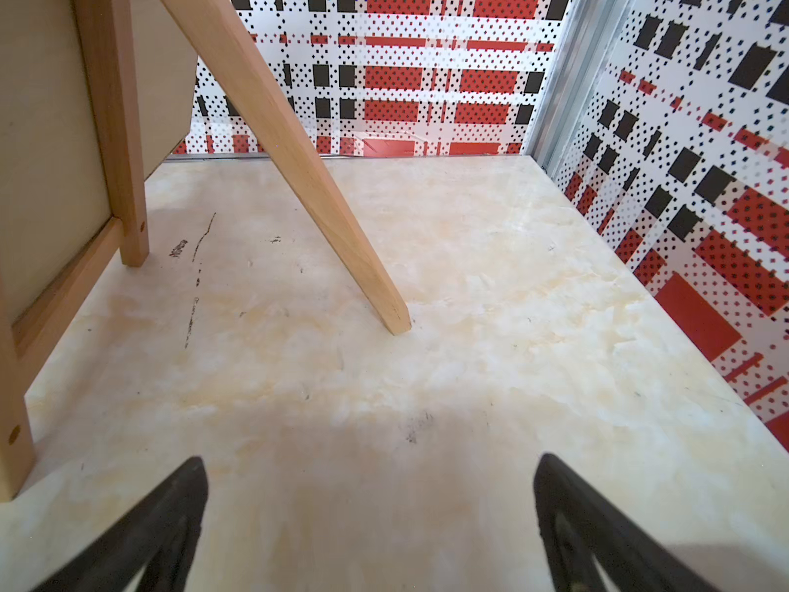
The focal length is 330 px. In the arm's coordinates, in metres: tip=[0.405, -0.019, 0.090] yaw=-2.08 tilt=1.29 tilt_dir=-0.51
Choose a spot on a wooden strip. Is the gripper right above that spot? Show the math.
Wooden strip: pixel (40, 327)
Going straight down, the gripper lands at: (361, 550)
Error right in the picture ≈ -0.153 m
Error up in the picture ≈ 0.065 m
Picture right, in the arm's axes = (cos(yaw), sin(yaw)) = (cos(-2.08), sin(-2.08)) = (-0.487, -0.873)
Picture up, in the arm's axes = (-sin(yaw), cos(yaw)) = (0.873, -0.487)
Move = error right · picture right + error up · picture up = -0.153 · (-0.487, -0.873) + 0.065 · (0.873, -0.487) = (0.131, 0.102) m
Goal = tip + move = (0.405, -0.019) + (0.131, 0.102) = (0.536, 0.083) m
Length of the move = √(0.131² + 0.102²) = 0.166 m
Lined up (within 0.02 m)? 0.166 ≥ 0.02, so no
